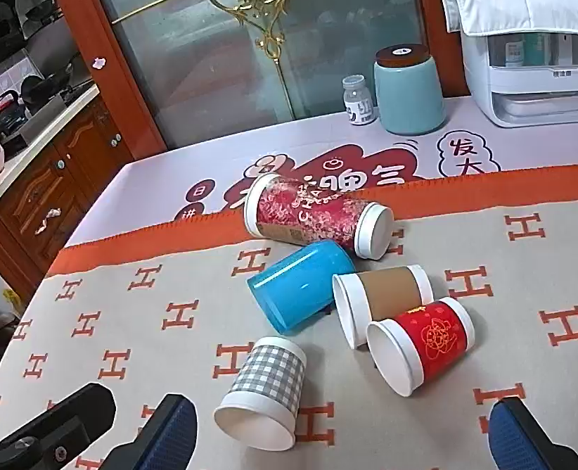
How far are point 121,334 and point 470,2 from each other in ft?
2.184

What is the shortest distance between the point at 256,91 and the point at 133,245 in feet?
1.395

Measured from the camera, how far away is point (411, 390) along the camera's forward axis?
0.329 m

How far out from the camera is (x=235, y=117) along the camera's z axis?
3.113ft

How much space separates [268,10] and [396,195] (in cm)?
47.5

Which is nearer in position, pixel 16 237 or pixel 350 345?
pixel 350 345

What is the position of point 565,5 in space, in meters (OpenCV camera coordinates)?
(0.380, -0.352, 0.467)

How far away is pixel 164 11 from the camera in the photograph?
31.13 inches

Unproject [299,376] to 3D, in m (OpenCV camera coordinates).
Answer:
(0.008, 0.128, 0.377)

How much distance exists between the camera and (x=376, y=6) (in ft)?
2.451

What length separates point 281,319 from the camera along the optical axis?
43.0 cm

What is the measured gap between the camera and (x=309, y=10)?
0.770 metres

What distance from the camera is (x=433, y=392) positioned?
14.03 inches

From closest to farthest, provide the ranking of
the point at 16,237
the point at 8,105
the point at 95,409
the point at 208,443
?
the point at 95,409
the point at 208,443
the point at 16,237
the point at 8,105

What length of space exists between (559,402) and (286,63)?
0.784 meters

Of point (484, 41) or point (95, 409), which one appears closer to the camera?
point (95, 409)

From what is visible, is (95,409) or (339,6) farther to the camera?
(339,6)

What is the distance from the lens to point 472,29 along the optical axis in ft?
1.727

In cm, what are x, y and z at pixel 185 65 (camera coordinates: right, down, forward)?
(-23.1, -37.1, 87.2)

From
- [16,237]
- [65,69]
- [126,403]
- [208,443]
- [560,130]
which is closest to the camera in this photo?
[208,443]

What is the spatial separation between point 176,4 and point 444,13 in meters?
0.523

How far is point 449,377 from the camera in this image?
1.187ft

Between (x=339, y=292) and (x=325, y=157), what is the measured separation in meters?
0.353
